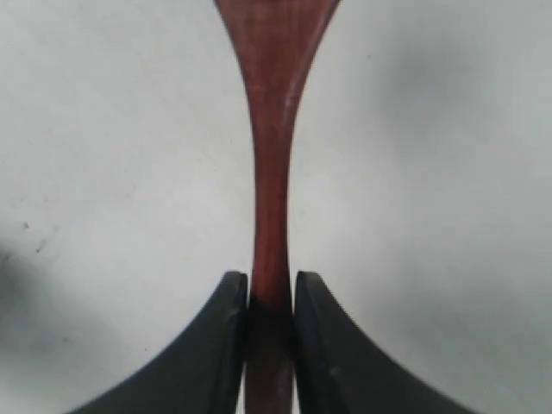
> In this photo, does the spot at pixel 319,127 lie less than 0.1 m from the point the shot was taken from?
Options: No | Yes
No
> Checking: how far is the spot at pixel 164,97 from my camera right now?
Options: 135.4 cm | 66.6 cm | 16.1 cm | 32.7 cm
16.1 cm
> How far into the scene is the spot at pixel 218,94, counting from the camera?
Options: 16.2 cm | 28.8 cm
16.2 cm
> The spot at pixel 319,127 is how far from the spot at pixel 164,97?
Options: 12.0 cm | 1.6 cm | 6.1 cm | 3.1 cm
6.1 cm
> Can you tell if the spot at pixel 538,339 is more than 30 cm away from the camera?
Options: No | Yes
No
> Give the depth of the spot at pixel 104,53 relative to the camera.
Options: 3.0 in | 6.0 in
6.0 in
